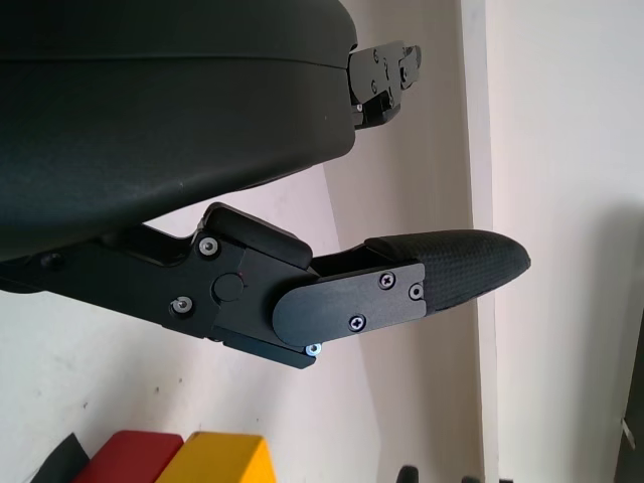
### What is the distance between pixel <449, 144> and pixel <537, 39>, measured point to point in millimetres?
146 millimeters

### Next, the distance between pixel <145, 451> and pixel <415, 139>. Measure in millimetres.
453 millimeters

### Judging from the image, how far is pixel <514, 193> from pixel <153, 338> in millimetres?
472 millimeters

